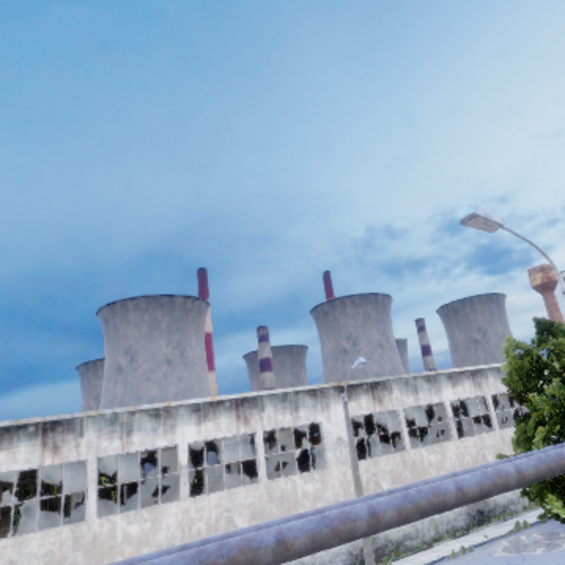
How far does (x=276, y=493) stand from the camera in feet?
94.3

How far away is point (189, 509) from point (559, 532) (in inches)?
774

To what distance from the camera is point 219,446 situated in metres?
46.7

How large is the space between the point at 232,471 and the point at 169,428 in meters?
5.57

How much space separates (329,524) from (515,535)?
2479cm

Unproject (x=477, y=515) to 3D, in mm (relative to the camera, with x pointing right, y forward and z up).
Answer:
(13050, 32808, -15357)

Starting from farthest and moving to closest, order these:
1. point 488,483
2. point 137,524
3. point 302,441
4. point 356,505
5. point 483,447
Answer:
point 302,441, point 483,447, point 137,524, point 488,483, point 356,505

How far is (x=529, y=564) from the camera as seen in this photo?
2263 cm

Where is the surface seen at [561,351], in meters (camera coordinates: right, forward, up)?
(9.29, 15.64, -2.38)

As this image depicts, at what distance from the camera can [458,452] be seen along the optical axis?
111 ft

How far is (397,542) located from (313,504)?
584 cm

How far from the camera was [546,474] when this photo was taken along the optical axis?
11677 millimetres

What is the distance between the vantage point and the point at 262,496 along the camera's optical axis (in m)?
28.5

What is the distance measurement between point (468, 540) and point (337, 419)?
1041 cm

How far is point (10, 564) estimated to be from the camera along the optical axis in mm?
24110

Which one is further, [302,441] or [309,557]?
[302,441]

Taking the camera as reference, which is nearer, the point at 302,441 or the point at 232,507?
the point at 232,507

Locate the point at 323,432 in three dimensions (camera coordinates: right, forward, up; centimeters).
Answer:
(275, 3088, -890)

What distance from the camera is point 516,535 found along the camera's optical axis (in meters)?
28.2

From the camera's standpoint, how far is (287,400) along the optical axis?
101ft

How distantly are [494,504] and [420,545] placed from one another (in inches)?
263

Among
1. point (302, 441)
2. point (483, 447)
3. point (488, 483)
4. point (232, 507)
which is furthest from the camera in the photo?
point (302, 441)

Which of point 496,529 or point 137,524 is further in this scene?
point 496,529
